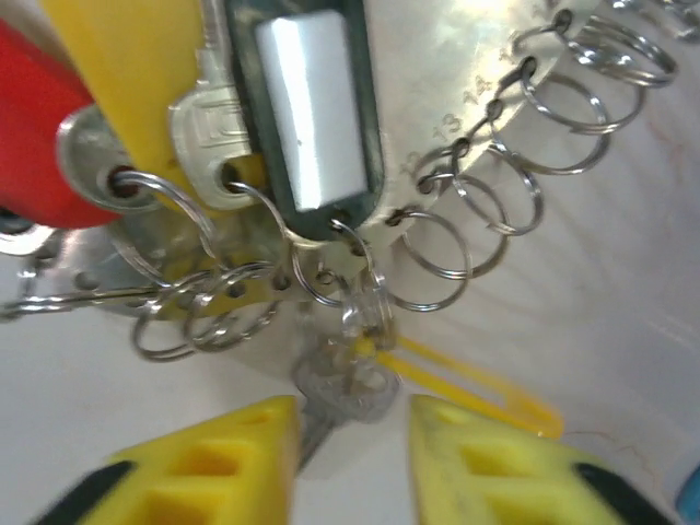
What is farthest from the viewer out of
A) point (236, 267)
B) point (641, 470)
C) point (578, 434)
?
point (641, 470)

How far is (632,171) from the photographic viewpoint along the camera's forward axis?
10.8 cm

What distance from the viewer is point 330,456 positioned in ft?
0.43

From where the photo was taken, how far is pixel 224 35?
0.06m

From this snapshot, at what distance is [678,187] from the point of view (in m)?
0.12

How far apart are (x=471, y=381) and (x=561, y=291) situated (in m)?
0.04

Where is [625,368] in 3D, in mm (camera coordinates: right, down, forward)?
(100, 38, 154)

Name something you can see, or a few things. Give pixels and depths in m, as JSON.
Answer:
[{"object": "keys", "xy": [213, 121], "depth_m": 0.067}]

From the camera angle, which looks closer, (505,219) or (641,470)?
(505,219)

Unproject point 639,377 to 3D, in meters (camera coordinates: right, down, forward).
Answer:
(0.110, 0.044, 0.161)

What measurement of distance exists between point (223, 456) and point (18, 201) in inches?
2.03

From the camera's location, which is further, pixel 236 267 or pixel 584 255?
pixel 584 255

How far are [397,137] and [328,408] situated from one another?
74 mm

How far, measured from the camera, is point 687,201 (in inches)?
4.69

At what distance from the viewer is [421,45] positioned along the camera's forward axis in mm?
78

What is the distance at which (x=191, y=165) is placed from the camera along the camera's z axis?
6.8 cm

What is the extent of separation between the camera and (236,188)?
0.237 ft

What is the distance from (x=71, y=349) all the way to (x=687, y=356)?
0.20 m
